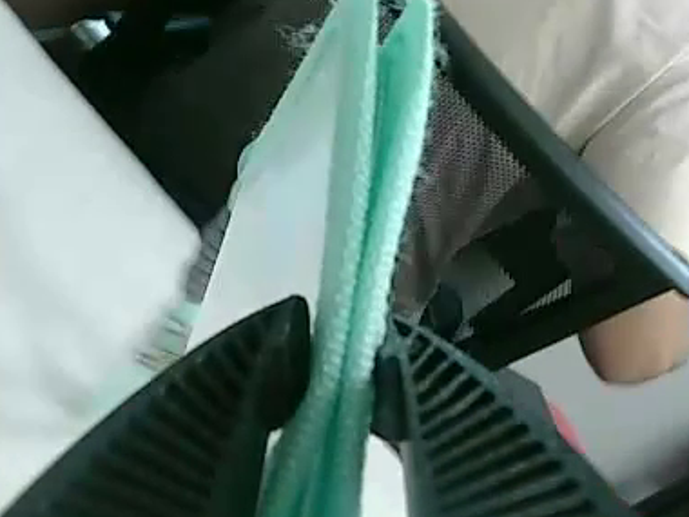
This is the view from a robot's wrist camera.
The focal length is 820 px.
the pouch at (350, 247) z-depth = 13.2 centimetres.
lens-to-pixel (98, 323) distance = 41.4 centimetres.
pixel (517, 425) distance from viewpoint = 10.3 centimetres.
front-most of pixel (572, 9), pixel (343, 461) = Pixel (343, 461).
